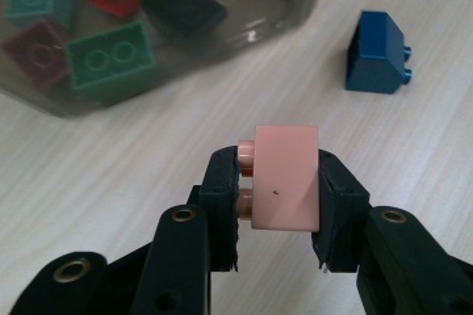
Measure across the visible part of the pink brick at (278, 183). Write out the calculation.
Real size ≈ 3.4 cm
Opposite edges: (278, 126), (278, 229)
Apparent size = 229 - 126 = 103 px
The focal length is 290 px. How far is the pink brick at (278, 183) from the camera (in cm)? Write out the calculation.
Distance = focal length · real size / apparent size = 290 · 3.4 / 103 = 9.6 cm
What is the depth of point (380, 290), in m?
0.066
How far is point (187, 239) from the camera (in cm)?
6.3
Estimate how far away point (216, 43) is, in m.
0.176
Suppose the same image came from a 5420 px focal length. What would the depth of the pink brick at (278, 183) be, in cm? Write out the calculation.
Distance = focal length · real size / apparent size = 5420 · 3.4 / 103 = 178.9 cm
